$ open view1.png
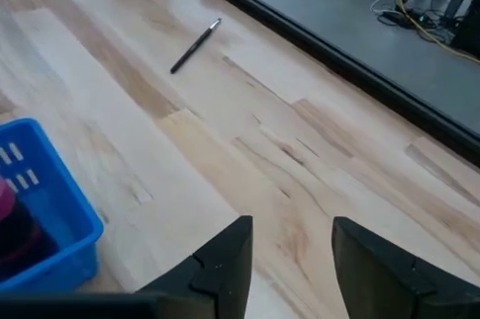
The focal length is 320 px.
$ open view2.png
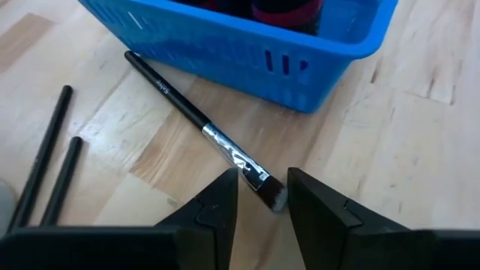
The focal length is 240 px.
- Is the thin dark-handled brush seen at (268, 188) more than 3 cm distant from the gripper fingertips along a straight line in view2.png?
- no
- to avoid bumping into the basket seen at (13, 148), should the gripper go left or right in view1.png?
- right
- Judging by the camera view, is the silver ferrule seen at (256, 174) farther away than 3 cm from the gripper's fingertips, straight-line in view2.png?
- no
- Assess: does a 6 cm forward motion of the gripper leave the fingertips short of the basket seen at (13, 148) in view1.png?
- yes
